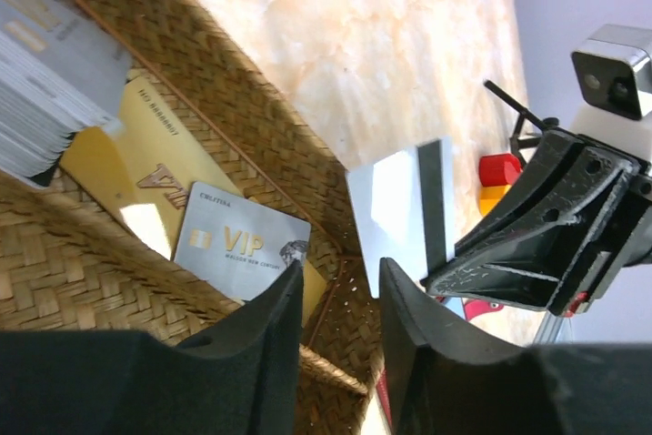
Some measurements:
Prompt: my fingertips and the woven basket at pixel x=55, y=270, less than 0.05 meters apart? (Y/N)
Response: N

